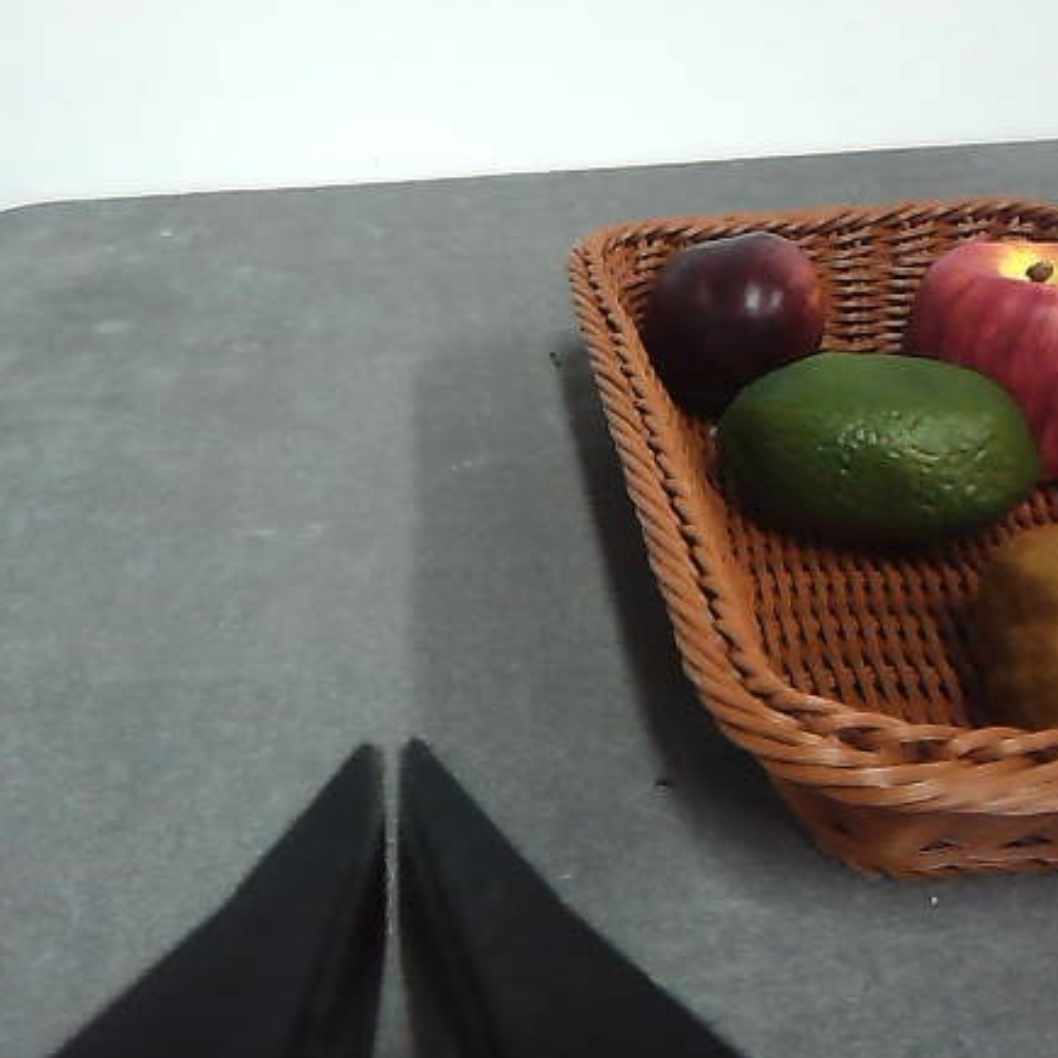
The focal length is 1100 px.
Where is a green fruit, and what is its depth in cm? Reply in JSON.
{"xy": [886, 448], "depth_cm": 29.9}
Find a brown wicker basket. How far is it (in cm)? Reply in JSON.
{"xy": [825, 660], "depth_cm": 29.0}
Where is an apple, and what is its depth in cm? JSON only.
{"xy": [1042, 314], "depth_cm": 31.9}
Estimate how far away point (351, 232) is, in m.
0.636
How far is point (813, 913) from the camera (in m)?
0.238
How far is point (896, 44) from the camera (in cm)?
66.8
